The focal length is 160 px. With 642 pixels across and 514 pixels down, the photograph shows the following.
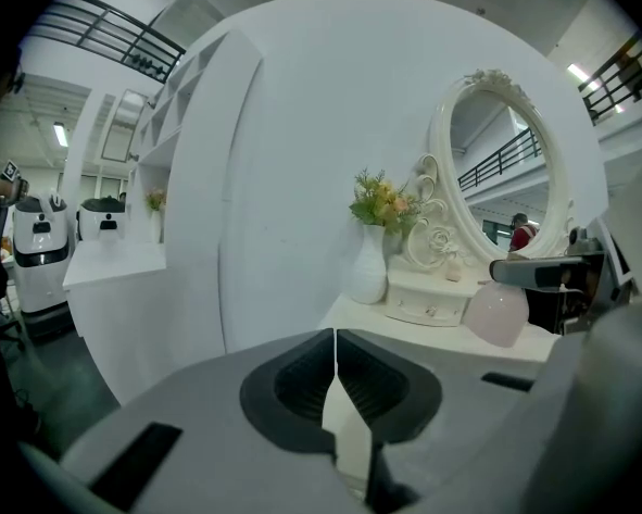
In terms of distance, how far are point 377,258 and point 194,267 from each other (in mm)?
673

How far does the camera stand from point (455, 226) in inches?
13.61

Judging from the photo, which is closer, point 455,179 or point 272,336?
point 455,179

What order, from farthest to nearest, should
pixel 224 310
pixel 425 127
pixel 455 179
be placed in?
pixel 224 310 → pixel 425 127 → pixel 455 179

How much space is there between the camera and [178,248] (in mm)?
500

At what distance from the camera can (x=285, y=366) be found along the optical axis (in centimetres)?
6.4

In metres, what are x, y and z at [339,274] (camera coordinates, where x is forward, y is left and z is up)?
(0.518, -0.059, -0.056)

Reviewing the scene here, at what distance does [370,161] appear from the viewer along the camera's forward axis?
439mm

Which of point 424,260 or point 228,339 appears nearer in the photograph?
point 424,260

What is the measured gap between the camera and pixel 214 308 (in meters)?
0.68

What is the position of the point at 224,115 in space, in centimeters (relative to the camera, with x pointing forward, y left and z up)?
(51.6, 42.7, 60.2)

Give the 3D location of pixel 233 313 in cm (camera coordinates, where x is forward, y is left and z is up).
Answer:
(70.4, 41.2, -26.5)

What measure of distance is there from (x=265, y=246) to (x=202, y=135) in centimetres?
51.3

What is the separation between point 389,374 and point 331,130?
0.62 m

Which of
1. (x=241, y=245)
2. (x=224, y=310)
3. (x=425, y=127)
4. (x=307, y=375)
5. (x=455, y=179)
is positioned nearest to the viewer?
(x=307, y=375)

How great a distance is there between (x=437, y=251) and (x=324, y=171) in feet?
1.35

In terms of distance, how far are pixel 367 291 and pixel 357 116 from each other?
0.55 meters

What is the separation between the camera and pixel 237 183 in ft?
2.02

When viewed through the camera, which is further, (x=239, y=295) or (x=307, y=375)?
(x=239, y=295)

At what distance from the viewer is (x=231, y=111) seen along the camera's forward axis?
538 mm

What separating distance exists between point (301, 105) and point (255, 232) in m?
0.52

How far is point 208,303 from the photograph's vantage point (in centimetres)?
64.6

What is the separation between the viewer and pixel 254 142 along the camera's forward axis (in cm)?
57.1
